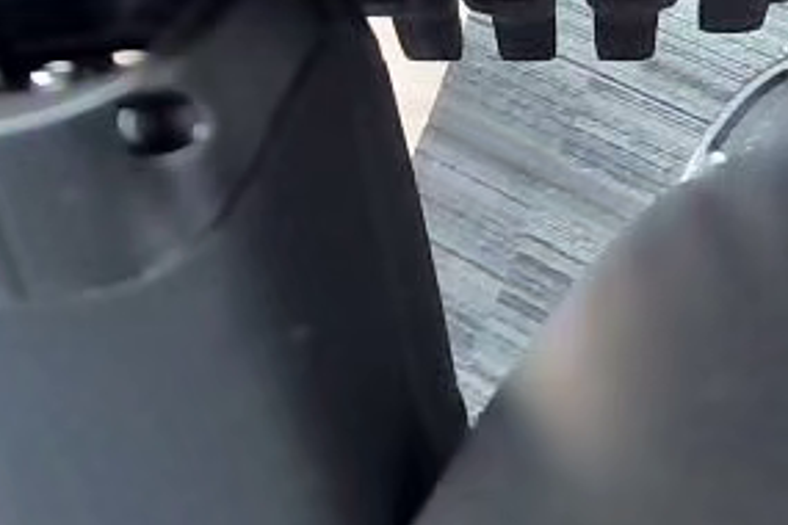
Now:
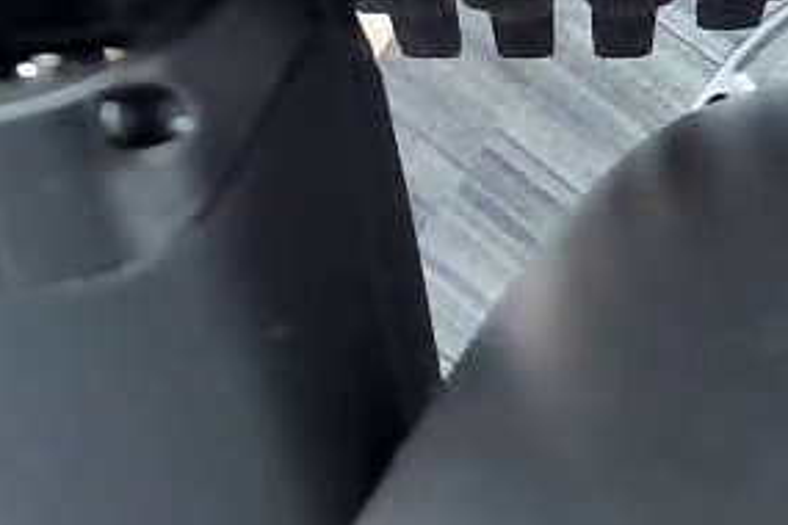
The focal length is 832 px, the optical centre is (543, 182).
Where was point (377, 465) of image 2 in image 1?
on the gripper
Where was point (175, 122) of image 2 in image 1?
moved
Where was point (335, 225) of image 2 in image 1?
on the gripper
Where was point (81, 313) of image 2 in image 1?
moved
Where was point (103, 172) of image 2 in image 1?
moved
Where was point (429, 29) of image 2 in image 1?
on the gripper
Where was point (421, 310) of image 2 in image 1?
on the gripper
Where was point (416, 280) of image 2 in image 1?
on the gripper
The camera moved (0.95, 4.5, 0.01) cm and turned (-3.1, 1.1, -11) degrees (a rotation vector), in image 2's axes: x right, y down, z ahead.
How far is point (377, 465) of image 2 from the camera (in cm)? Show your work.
Match in image 1: it moves with the camera, so can't triangulate
Depth: about 6.4 cm
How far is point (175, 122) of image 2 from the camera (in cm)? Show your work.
Match in image 1: it moved, so can't triangulate
Depth: about 5.0 cm
